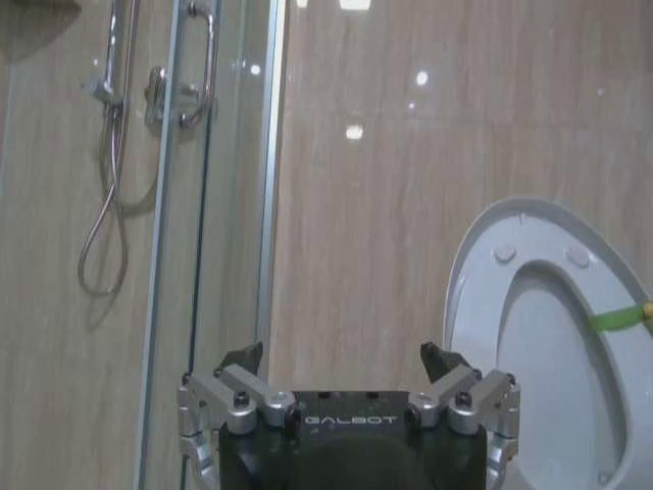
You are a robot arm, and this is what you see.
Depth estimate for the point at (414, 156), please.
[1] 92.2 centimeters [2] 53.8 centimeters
1
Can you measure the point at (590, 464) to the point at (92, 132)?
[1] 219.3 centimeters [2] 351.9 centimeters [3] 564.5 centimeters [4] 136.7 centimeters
4
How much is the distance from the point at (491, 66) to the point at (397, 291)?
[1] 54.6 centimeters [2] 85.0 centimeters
1
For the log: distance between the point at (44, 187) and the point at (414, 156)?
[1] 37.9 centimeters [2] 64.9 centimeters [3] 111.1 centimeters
3
